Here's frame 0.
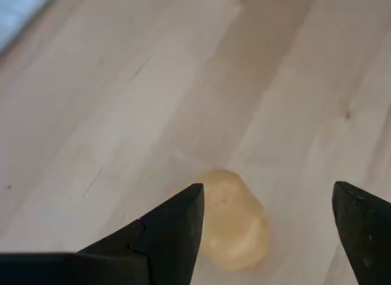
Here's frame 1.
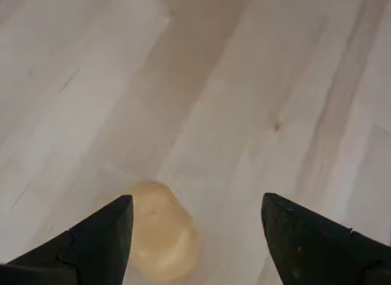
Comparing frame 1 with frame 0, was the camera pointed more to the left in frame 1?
No.

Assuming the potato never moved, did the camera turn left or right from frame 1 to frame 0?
Left.

